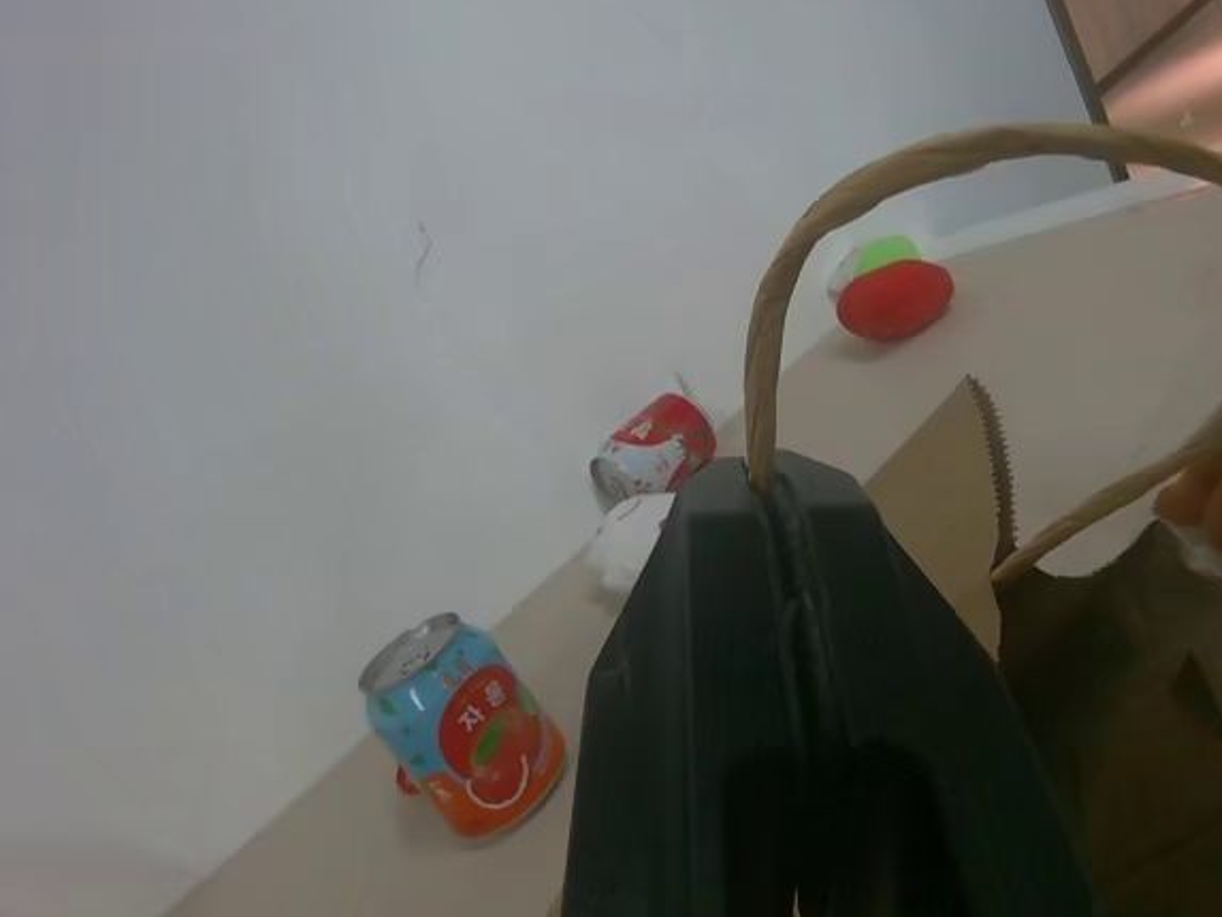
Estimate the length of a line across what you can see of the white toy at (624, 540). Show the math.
Real size: about 6.2 cm
Opposite edges: (601, 584), (648, 496)
Size in the image = sqrt((648 - 601)^2 + (584 - 496)^2) = 100 px
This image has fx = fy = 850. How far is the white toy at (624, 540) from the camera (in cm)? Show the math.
Depth = focal length * real size / size in the image = 850 * 6.2 / 100 = 52.7 cm
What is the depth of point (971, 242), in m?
0.859
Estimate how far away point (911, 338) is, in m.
0.686
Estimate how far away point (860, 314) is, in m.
0.696
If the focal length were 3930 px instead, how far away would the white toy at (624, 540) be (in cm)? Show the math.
Depth = focal length * real size / size in the image = 3930 * 6.2 / 100 = 243.7 cm
